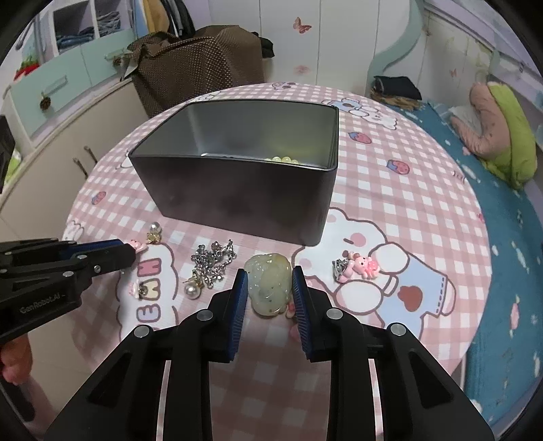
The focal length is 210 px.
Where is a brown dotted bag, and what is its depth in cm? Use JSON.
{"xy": [197, 67], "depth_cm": 64.0}
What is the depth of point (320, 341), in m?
0.067
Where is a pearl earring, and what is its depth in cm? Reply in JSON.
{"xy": [192, 290], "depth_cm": 13.4}
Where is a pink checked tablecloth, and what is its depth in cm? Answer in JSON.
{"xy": [390, 189], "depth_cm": 18.1}
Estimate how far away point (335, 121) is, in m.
0.134
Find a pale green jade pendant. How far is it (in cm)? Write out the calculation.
Location: (268, 285)
Edges: (265, 253), (275, 316)
Size in pixels = sqrt((275 - 265)**2 + (316 - 253)**2) = 64 px
Real size ~ 4.1 cm
Depth = focal length * real size / size in pixels = 210 * 4.1 / 64 = 13.5 cm
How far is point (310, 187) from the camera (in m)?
0.106
